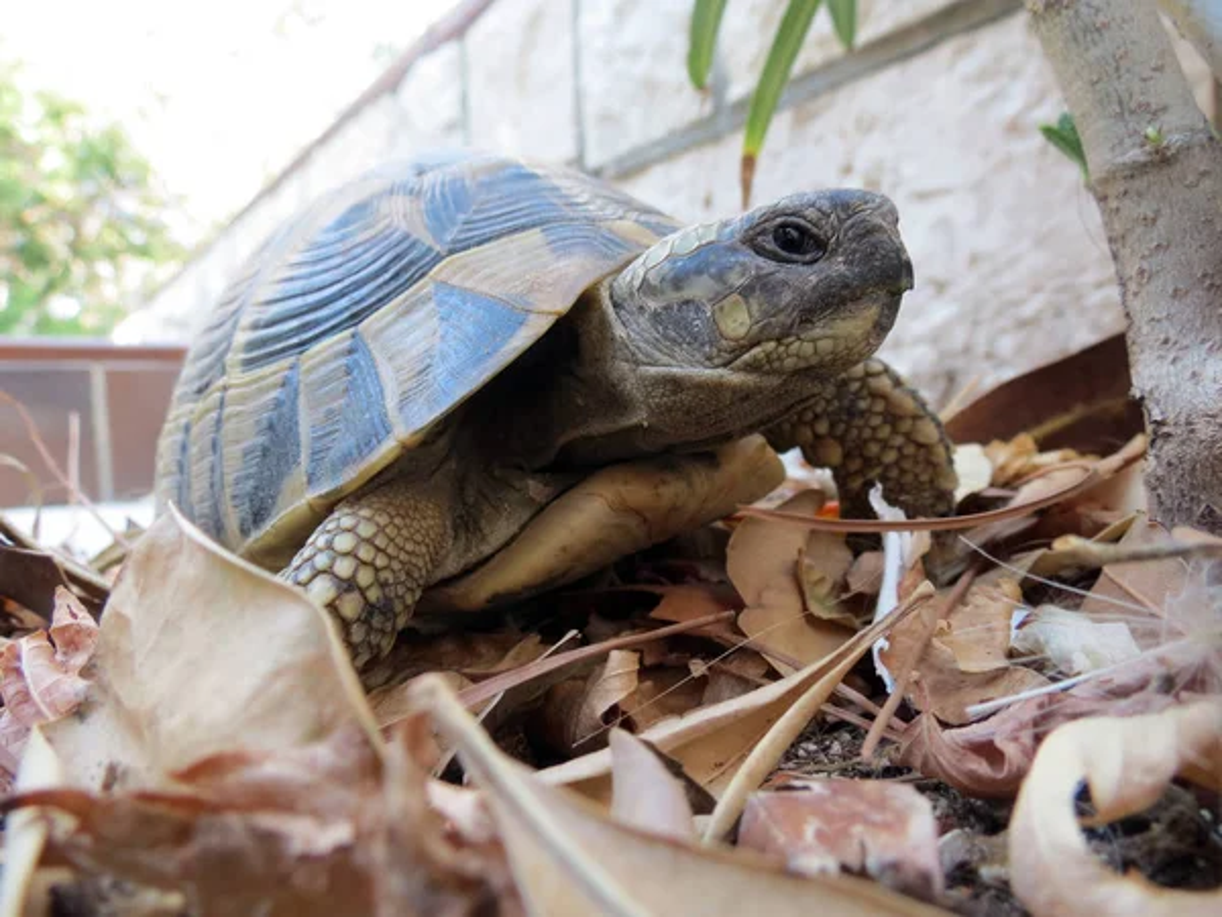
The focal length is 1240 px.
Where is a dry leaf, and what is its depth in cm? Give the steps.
Pixel: (736, 732)
Edge pixels: (548, 781), (907, 614)
Size in the image = √((907 - 548)² + (781 - 614)²) = 396 px
True size ≈ 5.8 cm
Depth = focal length · true size / size in the image = 1240 · 5.8 / 396 = 18.2 cm
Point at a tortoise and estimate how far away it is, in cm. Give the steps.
Pixel: (530, 384)
Edge pixels: (163, 433), (884, 335)
Size in the image = √((884 - 163)² + (433 - 335)²) = 728 px
True size ≈ 14.9 cm
Depth = focal length · true size / size in the image = 1240 · 14.9 / 728 = 25.4 cm
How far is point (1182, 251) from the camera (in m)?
0.216
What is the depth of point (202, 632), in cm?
16.7
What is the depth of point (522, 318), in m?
0.239
